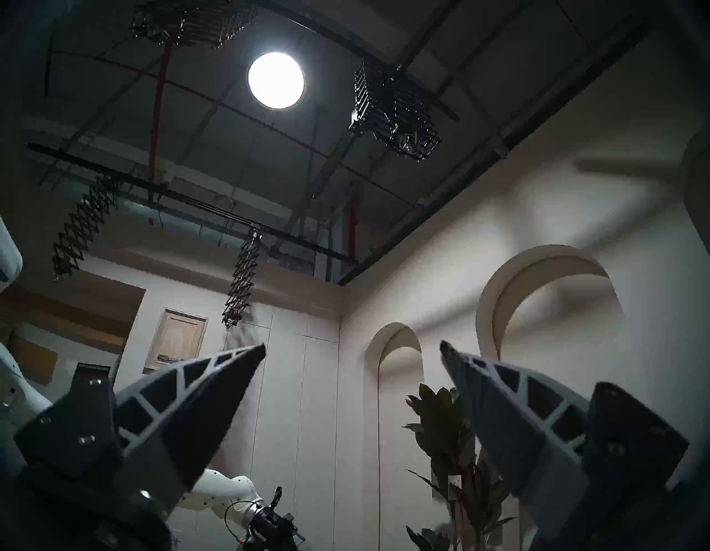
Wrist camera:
> Let me check the distance from the spot at pixel (487, 88) to the spot at pixel (307, 516). In feet, please. Tell me briefly.
About 15.1ft apart.
> The spot at pixel (263, 517) is how far from the spot at pixel (350, 282) (feet)? Tell me briefly.
~9.5ft
> Judging by depth only, is the spot at pixel (373, 236) nearer to the viewer than the spot at pixel (135, 363)? Reply YES or NO.
NO
> what depth is the spot at pixel (263, 517) at
In feet, please. Answer in a sentence.
It's about 1.6ft away.
> Find the depth of the spot at pixel (307, 516). In feet, please. Tell me briefly.
About 6.8ft from the camera.
> I'd like to know which is nearer the camera: the spot at pixel (362, 465) or the spot at pixel (487, 88). Answer in a sentence.
The spot at pixel (362, 465) is the nearer one.
> How long would a straight line from the spot at pixel (135, 363) to the spot at pixel (362, 465) be (feet)? Tell me briefly.
Looks like 6.7ft.
> Has the spot at pixel (350, 282) got more than 6.3ft of space between it and the camera? Reply YES or NO.
YES
